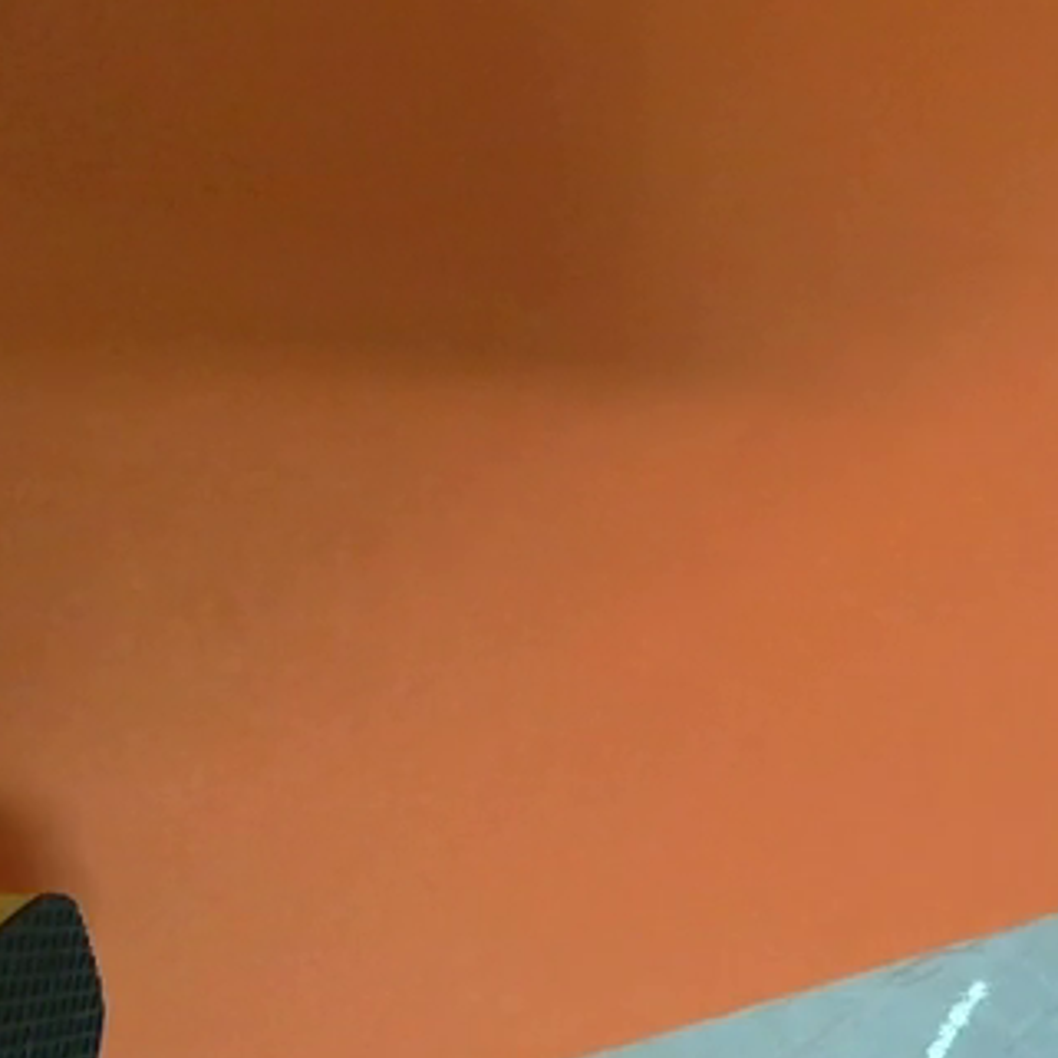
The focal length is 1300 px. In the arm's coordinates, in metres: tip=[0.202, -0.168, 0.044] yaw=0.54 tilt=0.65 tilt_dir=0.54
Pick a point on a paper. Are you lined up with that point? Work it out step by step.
Paper: pixel (545, 334)
Spot straight below the gripper: (456, 749)
Gap right in the image ≈ 0.011 m
Gap up in the image ≈ 0.036 m
Image right, in the arm's axes = (cos(yaw), sin(yaw)) = (cos(0.54), sin(0.54)) = (0.858, 0.514)
Image up, in the arm's axes = (-sin(yaw), cos(yaw)) = (-0.514, 0.858)
Move = gap right × image right + gap up × image up = 0.011 × (0.858, 0.514) + 0.036 × (-0.514, 0.858) = (-0.009, 0.037) m
Target = tip + move = (0.202, -0.168) + (-0.009, 0.037) = (0.193, -0.131) m
Distance to move = √((-0.009)² + 0.037²) = 0.038 m
Lined up (within 0.02 m)? 0.038 ≥ 0.02, so no
